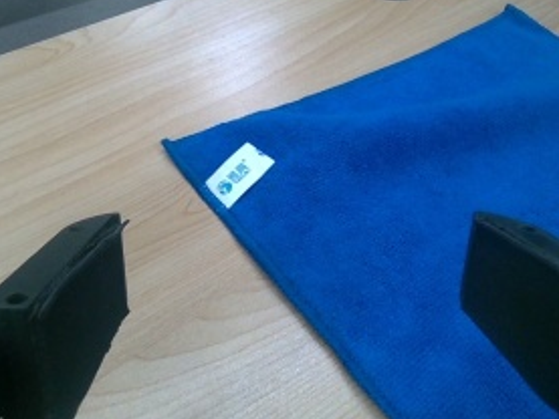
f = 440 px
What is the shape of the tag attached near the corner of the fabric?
Roughly rectangular.

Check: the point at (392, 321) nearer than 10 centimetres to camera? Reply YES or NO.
NO

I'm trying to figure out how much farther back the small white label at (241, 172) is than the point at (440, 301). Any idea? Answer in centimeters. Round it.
Roughly 3 centimetres farther from the camera.

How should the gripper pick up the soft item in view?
It should pinch the fabric gently near a corner or edge and lift it slowly.

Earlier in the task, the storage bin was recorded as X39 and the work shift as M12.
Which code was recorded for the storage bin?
The storage bin was recorded as X39.

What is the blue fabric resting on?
The blue fabric is resting on a surface with a light wood-grain finish.

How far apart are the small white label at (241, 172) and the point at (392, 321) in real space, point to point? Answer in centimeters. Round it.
It's about 10 centimetres.

